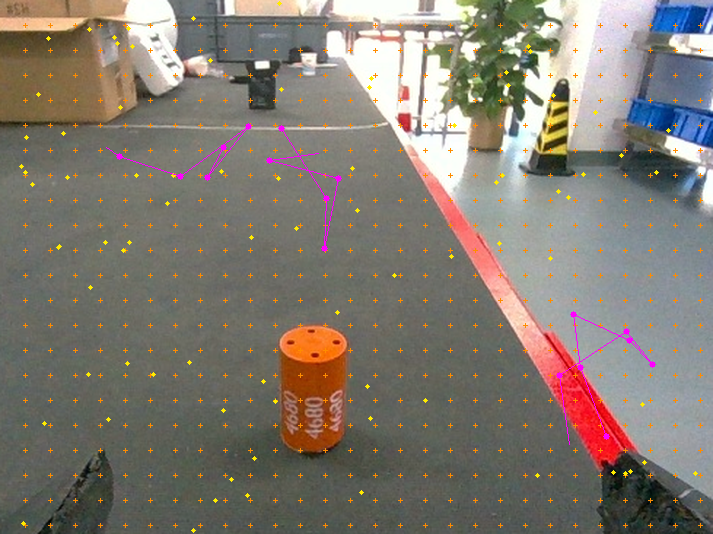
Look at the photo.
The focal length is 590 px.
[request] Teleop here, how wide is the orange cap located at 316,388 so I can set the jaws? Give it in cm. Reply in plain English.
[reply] About 4.4 cm, judging by the image.
